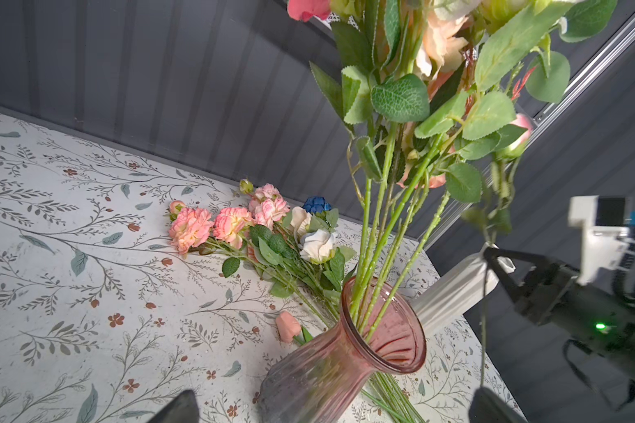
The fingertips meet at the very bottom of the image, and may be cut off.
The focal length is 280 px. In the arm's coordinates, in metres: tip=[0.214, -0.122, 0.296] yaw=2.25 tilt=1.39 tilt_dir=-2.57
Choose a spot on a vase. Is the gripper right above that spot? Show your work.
Vase: pixel (313, 383)
Where the gripper would land: below the picture
Offset right in the picture ≈ 0.077 m
Offset up in the picture ≈ 0.100 m
Picture right, in the arm's axes = (cos(yaw), sin(yaw)) = (cos(2.25), sin(2.25)) = (-0.628, 0.778)
Picture up, in the arm's axes = (-sin(yaw), cos(yaw)) = (-0.778, -0.628)
Move = offset right · picture right + offset up · picture up = 0.077 · (-0.628, 0.778) + 0.100 · (-0.778, -0.628) = (-0.126, -0.003) m
New position = tip + move = (0.214, -0.122) + (-0.126, -0.003) = (0.088, -0.125) m
Length of the move = √((-0.126)² + (-0.003)²) = 0.126 m
Lined up (within 0.02 m)? 0.126 ≥ 0.02, so no
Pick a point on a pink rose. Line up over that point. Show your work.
Pink rose: pixel (190, 229)
Where the gripper would land: below the picture
Offset right in the picture ≈ -0.110 m
Offset up in the picture ≈ 0.297 m
Picture right, in the arm's axes = (cos(yaw), sin(yaw)) = (cos(2.25), sin(2.25)) = (-0.628, 0.778)
Picture up, in the arm's axes = (-sin(yaw), cos(yaw)) = (-0.778, -0.628)
Move = offset right · picture right + offset up · picture up = -0.110 · (-0.628, 0.778) + 0.297 · (-0.778, -0.628) = (-0.162, -0.272) m
New position = tip + move = (0.214, -0.122) + (-0.162, -0.272) = (0.052, -0.394) m
Length of the move = √((-0.162)² + (-0.272)²) = 0.317 m
Lined up to begin with (within 0.02 m)? 0.317 ≥ 0.02, so no
